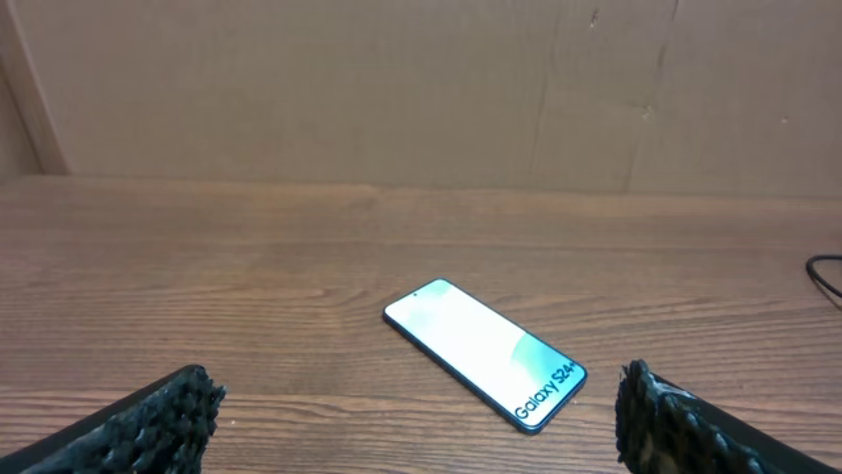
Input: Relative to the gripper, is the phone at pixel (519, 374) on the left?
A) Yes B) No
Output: B
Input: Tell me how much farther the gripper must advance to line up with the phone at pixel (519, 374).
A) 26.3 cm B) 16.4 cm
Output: B
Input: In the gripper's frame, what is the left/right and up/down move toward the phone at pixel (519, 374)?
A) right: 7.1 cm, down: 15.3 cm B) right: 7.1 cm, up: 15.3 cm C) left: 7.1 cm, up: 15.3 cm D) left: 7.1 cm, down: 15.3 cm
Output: A
